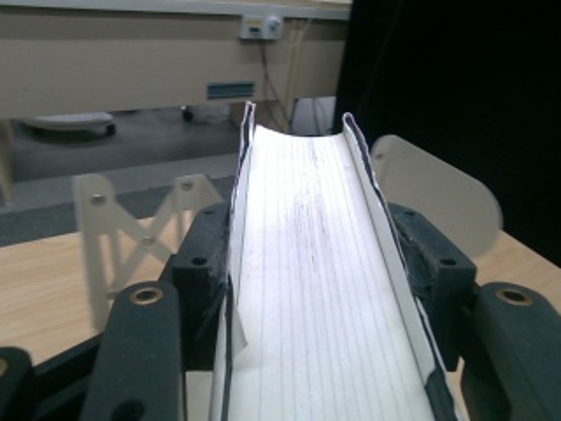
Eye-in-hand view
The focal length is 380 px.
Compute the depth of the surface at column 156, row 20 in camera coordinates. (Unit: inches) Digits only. 52.0
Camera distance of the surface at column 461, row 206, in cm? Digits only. 34.8
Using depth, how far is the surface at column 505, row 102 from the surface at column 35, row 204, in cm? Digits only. 170.7
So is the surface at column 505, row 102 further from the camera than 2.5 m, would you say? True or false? False
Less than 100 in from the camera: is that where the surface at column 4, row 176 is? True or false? True
